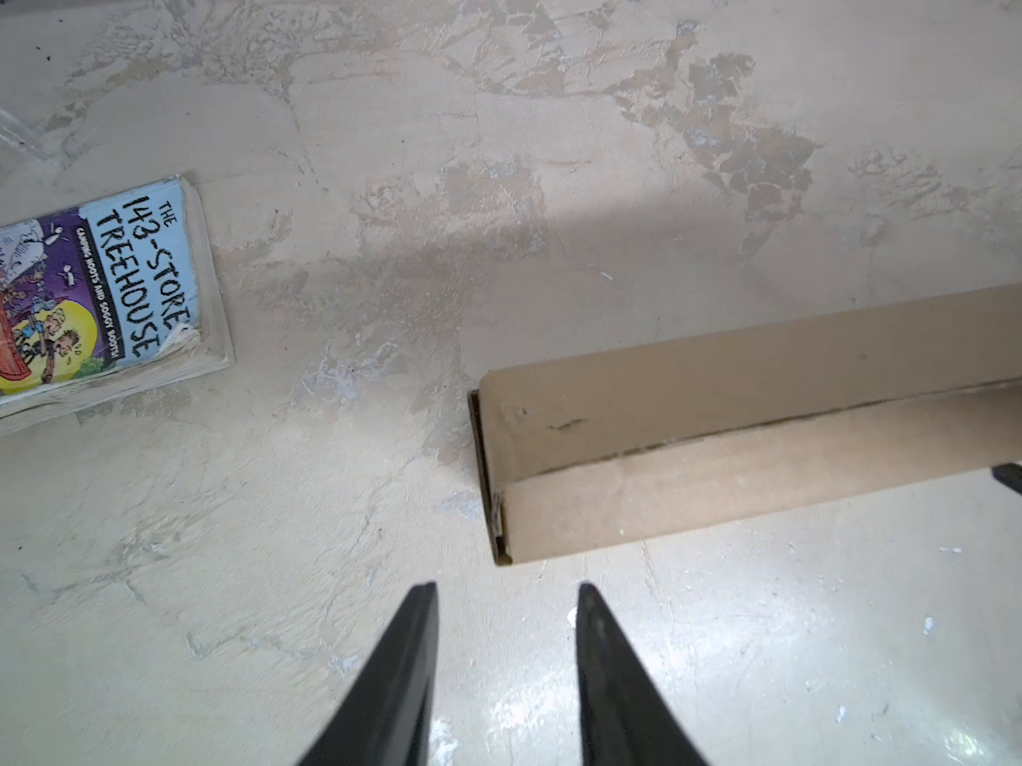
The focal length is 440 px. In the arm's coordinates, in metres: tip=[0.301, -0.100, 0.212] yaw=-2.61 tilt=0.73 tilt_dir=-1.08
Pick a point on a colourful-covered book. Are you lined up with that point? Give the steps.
Colourful-covered book: pixel (51, 302)
Where the gripper would land if it went straight down: (486, 527)
Gap right in the image ≈ -0.274 m
Gap up in the image ≈ 0.128 m
Image right, in the arm's axes = (cos(yaw), sin(yaw)) = (cos(-2.61), sin(-2.61)) = (-0.862, -0.507)
Image up, in the arm's axes = (-sin(yaw), cos(yaw)) = (0.507, -0.862)
Move = gap right × image right + gap up × image up = -0.274 × (-0.862, -0.507) + 0.128 × (0.507, -0.862) = (0.301, 0.029) m
Target = tip + move = (0.301, -0.100) + (0.301, 0.029) = (0.602, -0.071) m
Distance to move = √(0.301² + 0.029²) = 0.302 m
Lined up (within 0.02 m)? 0.302 ≥ 0.02, so no
